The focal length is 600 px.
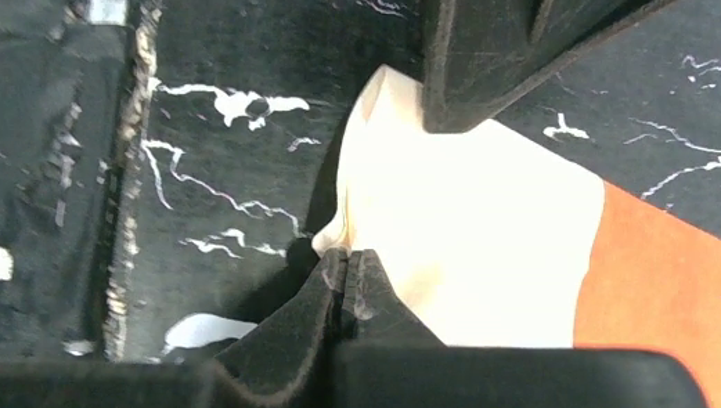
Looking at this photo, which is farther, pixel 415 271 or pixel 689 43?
pixel 689 43

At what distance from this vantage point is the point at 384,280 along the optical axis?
120mm

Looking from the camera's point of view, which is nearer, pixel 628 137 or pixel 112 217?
pixel 112 217

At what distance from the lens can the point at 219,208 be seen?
168 mm

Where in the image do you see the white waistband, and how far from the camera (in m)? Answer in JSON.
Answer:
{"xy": [457, 241], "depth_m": 0.176}

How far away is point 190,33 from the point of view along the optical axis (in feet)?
0.574

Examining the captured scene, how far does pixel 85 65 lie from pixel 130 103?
0.64 inches

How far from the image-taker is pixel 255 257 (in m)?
0.168

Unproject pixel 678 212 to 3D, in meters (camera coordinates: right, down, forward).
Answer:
(0.111, 0.003, 0.204)

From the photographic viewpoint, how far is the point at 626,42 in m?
0.212

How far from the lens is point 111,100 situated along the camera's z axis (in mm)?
167

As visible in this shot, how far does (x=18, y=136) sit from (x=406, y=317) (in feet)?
0.402

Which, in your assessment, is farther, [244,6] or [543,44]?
[244,6]

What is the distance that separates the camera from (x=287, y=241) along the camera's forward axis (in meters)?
0.171

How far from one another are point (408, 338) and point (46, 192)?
0.386 ft

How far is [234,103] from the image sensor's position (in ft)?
0.571

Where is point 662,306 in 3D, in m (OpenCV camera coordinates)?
(0.098, 0.033, 0.191)

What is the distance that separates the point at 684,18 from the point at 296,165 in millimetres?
160
